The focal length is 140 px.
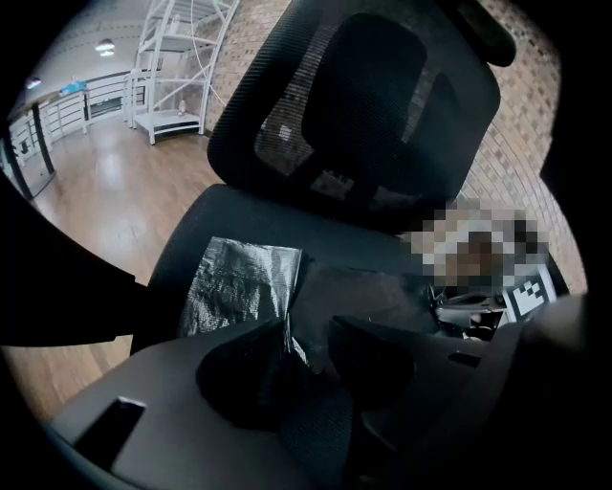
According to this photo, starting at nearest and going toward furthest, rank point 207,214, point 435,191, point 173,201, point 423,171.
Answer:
point 207,214 → point 423,171 → point 435,191 → point 173,201

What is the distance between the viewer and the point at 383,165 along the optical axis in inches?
7.60

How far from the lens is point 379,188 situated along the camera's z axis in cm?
22.7

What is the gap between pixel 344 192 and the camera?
231 millimetres

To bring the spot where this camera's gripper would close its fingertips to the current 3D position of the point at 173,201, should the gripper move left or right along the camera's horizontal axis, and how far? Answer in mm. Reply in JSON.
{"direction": "left", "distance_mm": 726}

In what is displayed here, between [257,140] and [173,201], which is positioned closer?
[257,140]

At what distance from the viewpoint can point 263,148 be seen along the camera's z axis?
0.161 metres

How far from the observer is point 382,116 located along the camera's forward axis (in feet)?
0.451

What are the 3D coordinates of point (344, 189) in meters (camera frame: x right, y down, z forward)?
(0.064, -0.087, 0.227)

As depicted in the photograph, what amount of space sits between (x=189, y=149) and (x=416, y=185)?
5.115ft

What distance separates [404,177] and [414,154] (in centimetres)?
4.3

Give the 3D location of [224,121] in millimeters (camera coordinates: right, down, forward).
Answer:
(-88, -132, 116)

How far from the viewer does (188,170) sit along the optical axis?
30.55 inches

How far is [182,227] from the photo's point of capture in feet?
0.370

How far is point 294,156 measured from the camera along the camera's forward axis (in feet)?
0.581

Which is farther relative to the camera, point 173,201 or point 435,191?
point 173,201

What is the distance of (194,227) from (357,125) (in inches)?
8.68

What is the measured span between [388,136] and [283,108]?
144mm

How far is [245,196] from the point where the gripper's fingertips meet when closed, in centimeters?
15.4

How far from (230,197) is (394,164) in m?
0.245

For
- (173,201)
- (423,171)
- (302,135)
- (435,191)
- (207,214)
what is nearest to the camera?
(207,214)

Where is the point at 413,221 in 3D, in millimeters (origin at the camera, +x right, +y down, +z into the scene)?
(265, -52, 305)

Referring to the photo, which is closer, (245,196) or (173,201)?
(245,196)

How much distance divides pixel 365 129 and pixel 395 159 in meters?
0.072

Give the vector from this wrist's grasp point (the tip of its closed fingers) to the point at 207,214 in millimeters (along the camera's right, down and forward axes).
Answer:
(-112, -83, 23)

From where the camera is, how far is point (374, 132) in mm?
154
